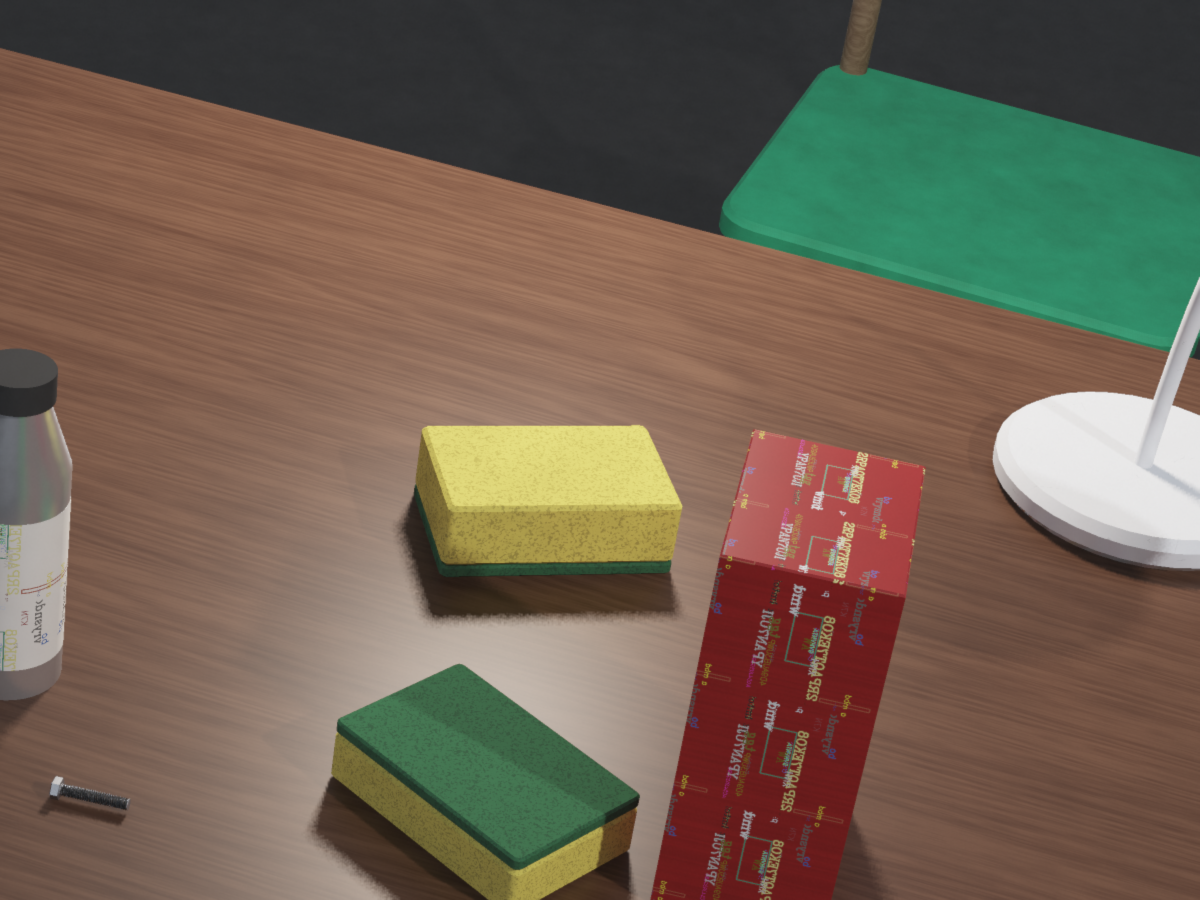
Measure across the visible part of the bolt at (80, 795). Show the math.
Actual span ≈ 3.1 cm
Opposite edges: (50, 786), (127, 809)
Span in the image = √((127 - 50)² + (809 - 786)²) = 80 px
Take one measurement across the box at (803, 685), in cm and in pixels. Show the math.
Actual span ≈ 6.8 cm
Opposite edges: (698, 663), (879, 701)
Span in the image = √((879 - 698)² + (701 - 663)²) = 185 px
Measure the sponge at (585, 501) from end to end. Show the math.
Actual span ≈ 12.3 cm
Opposite edges: (416, 501), (679, 501)
Span in the image = 679 - 416 = 263 px
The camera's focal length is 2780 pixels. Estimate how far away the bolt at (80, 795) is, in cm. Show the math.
Depth = focal length × actual span / span in the image = 2780 × 3.1 / 80 = 107.7 cm
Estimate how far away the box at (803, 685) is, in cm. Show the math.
Depth = focal length × actual span / span in the image = 2780 × 6.8 / 185 = 102.2 cm
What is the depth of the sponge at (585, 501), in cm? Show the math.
Depth = focal length × actual span / span in the image = 2780 × 12.3 / 263 = 130.0 cm
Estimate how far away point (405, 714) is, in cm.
111.4
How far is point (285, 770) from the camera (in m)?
1.119
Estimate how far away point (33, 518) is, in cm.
108.8
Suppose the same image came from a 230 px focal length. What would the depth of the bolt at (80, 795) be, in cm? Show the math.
Depth = focal length × actual span / span in the image = 230 × 3.1 / 80 = 8.9 cm
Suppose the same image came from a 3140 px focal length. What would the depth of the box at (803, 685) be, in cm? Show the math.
Depth = focal length × actual span / span in the image = 3140 × 6.8 / 185 = 115.4 cm
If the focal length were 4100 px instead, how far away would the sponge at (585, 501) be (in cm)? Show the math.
Depth = focal length × actual span / span in the image = 4100 × 12.3 / 263 = 191.7 cm
